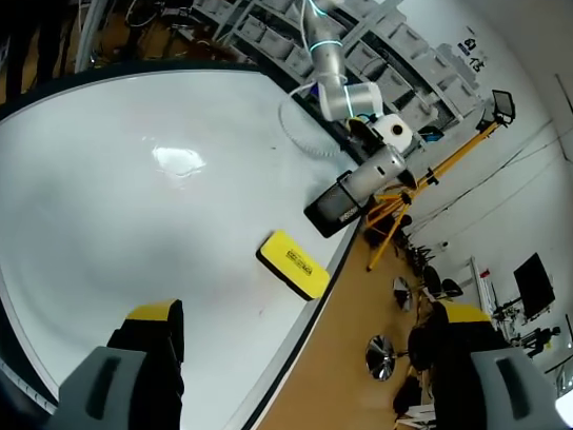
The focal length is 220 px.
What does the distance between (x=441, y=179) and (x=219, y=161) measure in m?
2.505

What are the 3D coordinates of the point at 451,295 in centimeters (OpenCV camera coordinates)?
(137.7, 70.8, 141.2)

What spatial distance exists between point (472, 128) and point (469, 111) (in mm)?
528

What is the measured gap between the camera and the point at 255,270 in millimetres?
294

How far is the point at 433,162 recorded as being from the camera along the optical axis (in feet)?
6.347

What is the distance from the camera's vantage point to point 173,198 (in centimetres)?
27.5

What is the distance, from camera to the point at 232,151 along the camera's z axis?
0.395 m

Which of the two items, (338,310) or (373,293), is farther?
(373,293)

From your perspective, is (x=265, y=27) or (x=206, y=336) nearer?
(x=206, y=336)

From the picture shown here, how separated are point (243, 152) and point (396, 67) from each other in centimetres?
180.0

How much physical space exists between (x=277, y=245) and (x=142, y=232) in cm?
18.2

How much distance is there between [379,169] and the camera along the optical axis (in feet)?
1.084

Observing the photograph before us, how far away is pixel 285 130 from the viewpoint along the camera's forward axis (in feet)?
1.837

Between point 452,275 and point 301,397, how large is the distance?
2471 millimetres

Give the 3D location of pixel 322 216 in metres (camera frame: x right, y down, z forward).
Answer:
(0.067, 0.003, 0.406)

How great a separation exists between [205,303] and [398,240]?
101.13 inches

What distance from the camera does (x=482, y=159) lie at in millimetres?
1655

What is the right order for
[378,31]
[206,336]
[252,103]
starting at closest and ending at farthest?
[206,336]
[252,103]
[378,31]

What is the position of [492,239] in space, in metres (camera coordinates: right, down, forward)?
(2.631, 0.353, 1.927)

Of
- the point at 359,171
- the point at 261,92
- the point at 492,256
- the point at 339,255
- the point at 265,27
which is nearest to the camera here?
the point at 359,171

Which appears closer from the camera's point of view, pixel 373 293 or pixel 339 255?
pixel 339 255

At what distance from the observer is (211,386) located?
0.574ft

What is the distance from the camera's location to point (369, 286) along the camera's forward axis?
5.481ft
